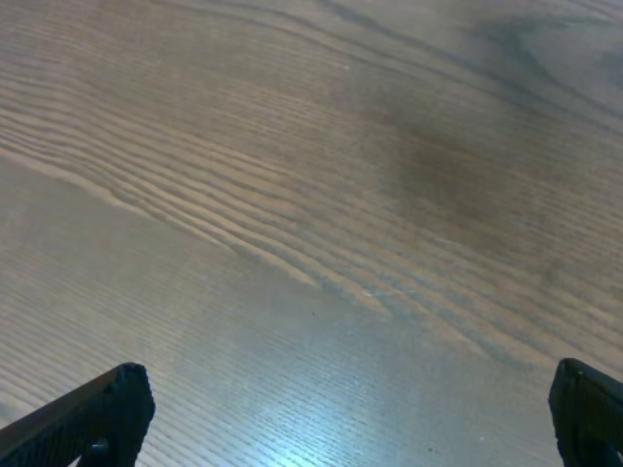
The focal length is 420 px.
### Give the depth of pixel (345, 139) relative to the camera. In mm, please.
350 mm

### What's the depth to pixel (400, 232)? In mm, please.
327 mm

### Not the pixel distance, the real one: how far is pixel (69, 420) from pixel (269, 217)? In mm, please.
278 mm

### How far would I have to move to get from pixel (345, 139) to pixel (56, 330) in a straight line? In mm, please.
291 mm

### Range to pixel (56, 330)? In mm, please.
368 mm

### what depth is pixel (269, 217) at
In mm, please.
350 mm

